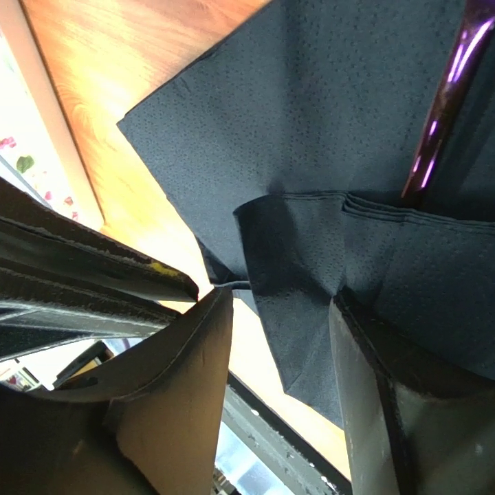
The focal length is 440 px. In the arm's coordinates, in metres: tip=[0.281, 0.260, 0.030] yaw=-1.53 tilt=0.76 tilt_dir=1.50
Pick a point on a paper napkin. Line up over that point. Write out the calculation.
Paper napkin: at (314, 113)
Going straight down, the gripper lands at: (297, 283)
Offset right in the image ≈ 0.002 m
Offset up in the image ≈ 0.064 m
Image right, in the arm's axes = (cos(yaw), sin(yaw)) = (cos(-1.53), sin(-1.53)) = (0.041, -0.999)
Image up, in the arm's axes = (-sin(yaw), cos(yaw)) = (0.999, 0.041)
Move = offset right × image right + offset up × image up = 0.002 × (0.041, -0.999) + 0.064 × (0.999, 0.041) = (0.064, 0.001) m
New position = tip + move = (0.281, 0.260) + (0.064, 0.001) = (0.345, 0.261) m
Length of the move = √(0.064² + 0.001²) = 0.064 m
Already lined up (within 0.02 m)? 0.064 ≥ 0.02, so no
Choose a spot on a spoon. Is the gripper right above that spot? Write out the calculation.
Spoon: at (447, 98)
Going straight down, the gripper lands at: (297, 283)
Offset right in the image ≈ 0.034 m
Offset up in the image ≈ 0.081 m
Image right, in the arm's axes = (cos(yaw), sin(yaw)) = (cos(-1.53), sin(-1.53)) = (0.041, -0.999)
Image up, in the arm's axes = (-sin(yaw), cos(yaw)) = (0.999, 0.041)
Move = offset right × image right + offset up × image up = 0.034 × (0.041, -0.999) + 0.081 × (0.999, 0.041) = (0.082, -0.031) m
New position = tip + move = (0.281, 0.260) + (0.082, -0.031) = (0.363, 0.229) m
Length of the move = √(0.082² + (-0.031)²) = 0.088 m
Lined up (within 0.02 m)? 0.088 ≥ 0.02, so no
